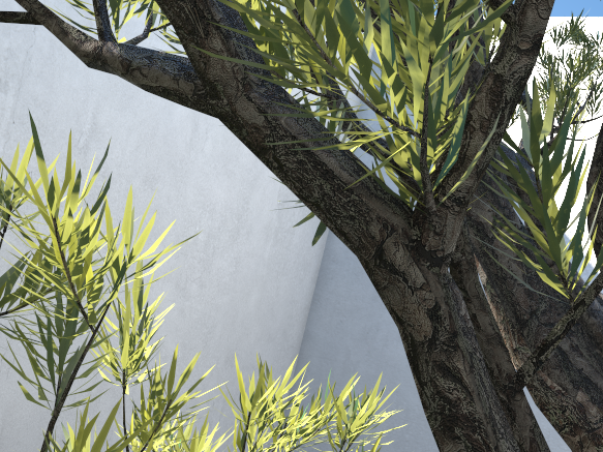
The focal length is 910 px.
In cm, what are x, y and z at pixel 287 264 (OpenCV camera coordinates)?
(-8, 21, 499)

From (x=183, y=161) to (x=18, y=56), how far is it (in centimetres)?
101

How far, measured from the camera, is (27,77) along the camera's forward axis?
342cm

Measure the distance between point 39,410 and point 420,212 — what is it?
370 cm

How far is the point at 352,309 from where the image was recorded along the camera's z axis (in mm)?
5096

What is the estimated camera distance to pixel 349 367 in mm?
5026

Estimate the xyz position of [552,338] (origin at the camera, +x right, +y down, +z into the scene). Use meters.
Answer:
(0.06, 0.03, 0.24)

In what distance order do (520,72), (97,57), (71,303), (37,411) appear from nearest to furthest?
(520,72) < (97,57) < (71,303) < (37,411)

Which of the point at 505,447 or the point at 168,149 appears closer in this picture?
the point at 505,447

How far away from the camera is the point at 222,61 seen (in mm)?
216

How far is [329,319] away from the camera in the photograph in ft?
16.9

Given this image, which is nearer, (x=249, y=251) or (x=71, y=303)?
(x=71, y=303)

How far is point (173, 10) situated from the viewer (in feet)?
0.71

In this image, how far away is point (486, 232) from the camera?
53 cm

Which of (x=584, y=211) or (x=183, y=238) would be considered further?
(x=183, y=238)

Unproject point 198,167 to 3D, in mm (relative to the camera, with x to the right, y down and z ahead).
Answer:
(-483, -273, 4280)

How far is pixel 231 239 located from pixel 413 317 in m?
4.36

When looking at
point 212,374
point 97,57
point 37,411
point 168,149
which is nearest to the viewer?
point 97,57

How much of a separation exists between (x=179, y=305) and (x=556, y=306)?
3.88 metres

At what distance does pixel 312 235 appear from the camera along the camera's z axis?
5163mm

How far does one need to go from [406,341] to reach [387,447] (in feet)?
15.5

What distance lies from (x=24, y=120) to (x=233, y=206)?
1.34 metres

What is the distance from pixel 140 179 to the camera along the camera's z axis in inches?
157
